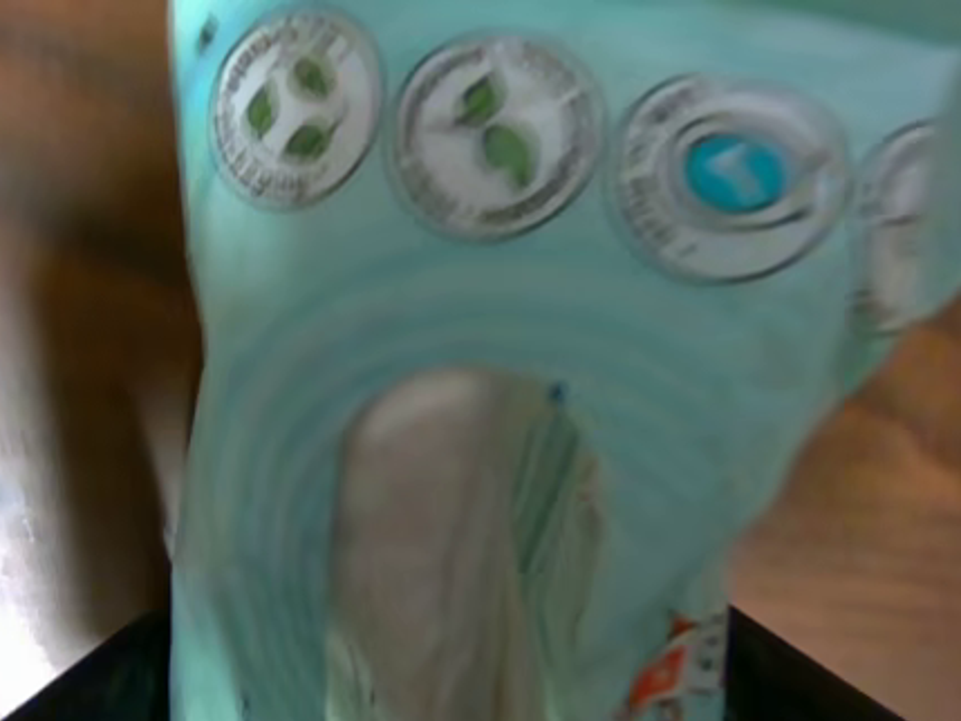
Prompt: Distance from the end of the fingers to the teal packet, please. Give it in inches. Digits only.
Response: 2.5

